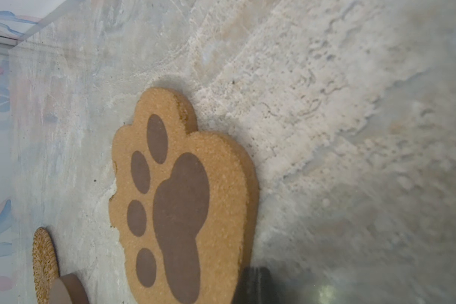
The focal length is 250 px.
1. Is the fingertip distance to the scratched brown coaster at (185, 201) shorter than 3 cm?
No
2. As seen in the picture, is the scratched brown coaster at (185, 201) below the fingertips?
No
